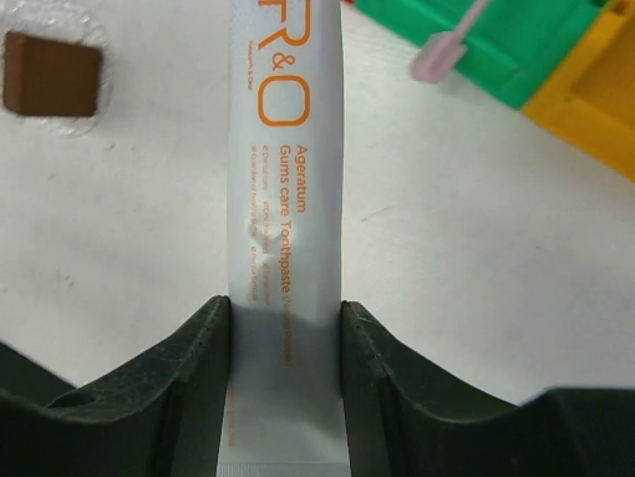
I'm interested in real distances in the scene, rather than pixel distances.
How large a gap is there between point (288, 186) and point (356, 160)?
23.7cm

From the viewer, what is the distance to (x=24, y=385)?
53.8 centimetres

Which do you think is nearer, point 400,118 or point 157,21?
point 400,118

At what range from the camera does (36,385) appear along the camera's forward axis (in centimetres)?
53.1

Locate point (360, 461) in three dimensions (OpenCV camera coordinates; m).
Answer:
(0.009, 0.045, 0.099)

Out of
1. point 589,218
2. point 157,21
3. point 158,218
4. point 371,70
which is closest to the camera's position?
point 589,218

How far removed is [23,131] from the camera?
46.1cm

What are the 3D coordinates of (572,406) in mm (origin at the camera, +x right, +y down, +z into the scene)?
(17, 11, 33)

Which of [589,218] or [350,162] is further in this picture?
[350,162]

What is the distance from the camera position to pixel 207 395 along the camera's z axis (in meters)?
0.100

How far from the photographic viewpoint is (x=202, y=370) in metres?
0.094

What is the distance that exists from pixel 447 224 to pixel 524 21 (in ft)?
0.442

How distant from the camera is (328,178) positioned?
0.438ft

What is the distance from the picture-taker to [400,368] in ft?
0.298

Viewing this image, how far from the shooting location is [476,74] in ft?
0.953

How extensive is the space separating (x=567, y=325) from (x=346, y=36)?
0.817ft

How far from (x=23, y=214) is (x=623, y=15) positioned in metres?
0.514

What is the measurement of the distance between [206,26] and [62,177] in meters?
0.205

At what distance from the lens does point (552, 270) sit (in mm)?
333

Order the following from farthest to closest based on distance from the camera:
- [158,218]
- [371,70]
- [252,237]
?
[158,218], [371,70], [252,237]

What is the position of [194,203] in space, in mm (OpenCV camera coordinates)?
(-105, -30, 414)

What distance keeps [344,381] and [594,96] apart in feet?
0.868

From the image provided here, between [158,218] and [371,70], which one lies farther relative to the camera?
[158,218]
